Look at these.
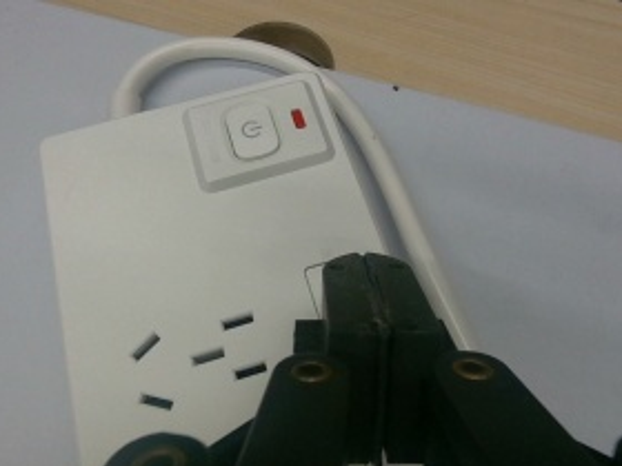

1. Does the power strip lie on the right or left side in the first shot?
left
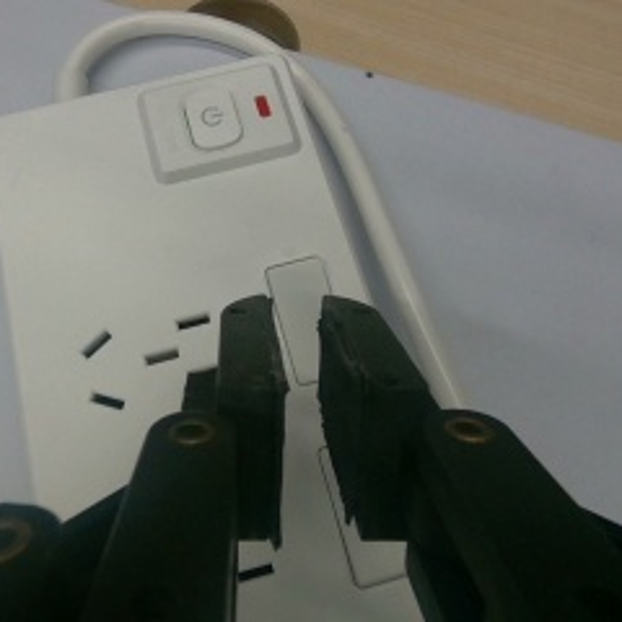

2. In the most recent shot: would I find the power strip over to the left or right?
left
